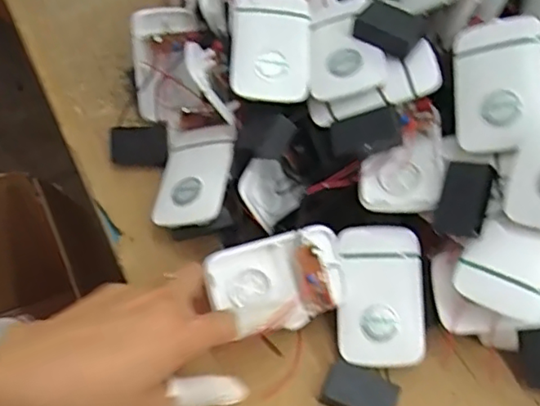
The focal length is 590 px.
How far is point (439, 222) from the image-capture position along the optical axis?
16.07 inches

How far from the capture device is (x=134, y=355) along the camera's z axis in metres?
0.319

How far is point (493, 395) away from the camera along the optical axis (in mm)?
415

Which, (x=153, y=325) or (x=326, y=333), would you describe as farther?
(x=326, y=333)

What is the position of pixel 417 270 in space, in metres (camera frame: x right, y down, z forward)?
(0.105, 0.048, 0.423)

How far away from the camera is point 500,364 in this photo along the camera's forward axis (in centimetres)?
42.5

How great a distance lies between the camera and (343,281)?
41.7 cm

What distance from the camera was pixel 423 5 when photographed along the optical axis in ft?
1.513

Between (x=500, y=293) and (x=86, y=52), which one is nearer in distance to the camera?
(x=500, y=293)

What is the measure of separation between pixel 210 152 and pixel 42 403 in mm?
236

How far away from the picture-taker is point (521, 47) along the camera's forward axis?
1.357ft

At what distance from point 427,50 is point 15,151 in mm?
1408

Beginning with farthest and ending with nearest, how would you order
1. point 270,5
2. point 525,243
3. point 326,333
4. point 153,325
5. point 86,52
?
point 86,52 → point 270,5 → point 326,333 → point 525,243 → point 153,325

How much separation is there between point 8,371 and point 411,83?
1.060 feet

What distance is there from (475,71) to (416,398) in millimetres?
233

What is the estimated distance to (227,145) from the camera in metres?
0.472

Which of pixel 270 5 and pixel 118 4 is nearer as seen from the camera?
pixel 270 5

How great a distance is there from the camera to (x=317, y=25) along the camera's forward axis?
0.474 m

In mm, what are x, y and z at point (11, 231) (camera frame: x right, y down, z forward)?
(-427, 46, 961)

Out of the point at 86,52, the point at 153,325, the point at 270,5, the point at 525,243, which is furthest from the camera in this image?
the point at 86,52

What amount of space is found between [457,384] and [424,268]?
84 mm

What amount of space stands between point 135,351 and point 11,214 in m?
0.720

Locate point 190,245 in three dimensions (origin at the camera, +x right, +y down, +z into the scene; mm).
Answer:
(-63, 34, 468)
